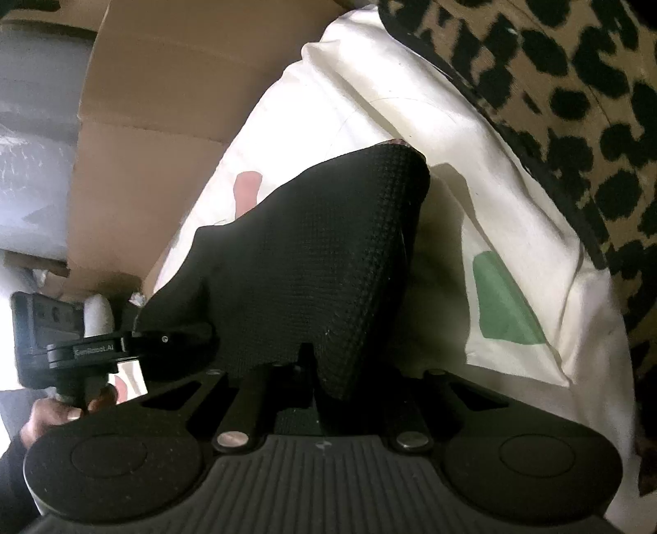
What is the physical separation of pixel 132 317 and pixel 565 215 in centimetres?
78.4

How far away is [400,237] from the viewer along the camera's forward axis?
8.8 cm

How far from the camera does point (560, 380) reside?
8.0 cm

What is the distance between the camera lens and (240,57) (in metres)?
0.23

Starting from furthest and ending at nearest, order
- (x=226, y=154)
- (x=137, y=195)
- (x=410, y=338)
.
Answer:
(x=137, y=195) → (x=226, y=154) → (x=410, y=338)

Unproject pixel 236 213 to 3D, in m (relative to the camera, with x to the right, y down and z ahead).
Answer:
(-0.085, -0.063, 0.283)

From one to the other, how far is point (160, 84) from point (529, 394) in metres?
0.37

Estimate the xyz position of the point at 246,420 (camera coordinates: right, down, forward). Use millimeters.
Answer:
(-17, 33, 62)

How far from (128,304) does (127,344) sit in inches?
22.57

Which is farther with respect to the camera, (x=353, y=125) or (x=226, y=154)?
(x=226, y=154)

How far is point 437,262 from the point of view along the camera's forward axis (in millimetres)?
125

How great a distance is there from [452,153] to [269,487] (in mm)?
139

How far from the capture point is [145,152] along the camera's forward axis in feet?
1.03

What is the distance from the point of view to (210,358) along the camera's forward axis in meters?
0.21

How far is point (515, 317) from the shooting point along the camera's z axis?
0.312 feet

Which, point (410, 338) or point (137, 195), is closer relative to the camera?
point (410, 338)

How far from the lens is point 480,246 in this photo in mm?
108

